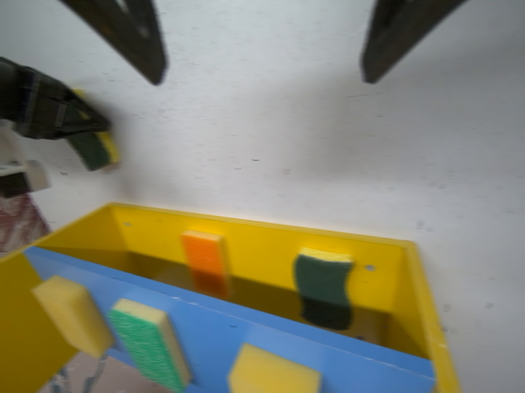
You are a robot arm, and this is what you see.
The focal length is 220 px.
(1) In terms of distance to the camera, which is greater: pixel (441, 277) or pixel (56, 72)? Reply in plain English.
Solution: Pixel (56, 72) sits farther back.
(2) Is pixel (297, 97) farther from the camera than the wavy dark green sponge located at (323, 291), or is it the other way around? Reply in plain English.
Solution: The wavy dark green sponge located at (323, 291), it's more distant.
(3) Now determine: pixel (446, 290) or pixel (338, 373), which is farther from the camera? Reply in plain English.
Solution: It's pixel (446, 290).
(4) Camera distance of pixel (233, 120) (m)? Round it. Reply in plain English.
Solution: Around 0.27 metres.
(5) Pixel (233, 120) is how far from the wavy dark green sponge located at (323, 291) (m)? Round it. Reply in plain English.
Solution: They're about 0.23 metres apart.
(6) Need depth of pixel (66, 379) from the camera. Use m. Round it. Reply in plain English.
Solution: About 0.56 metres from the camera.
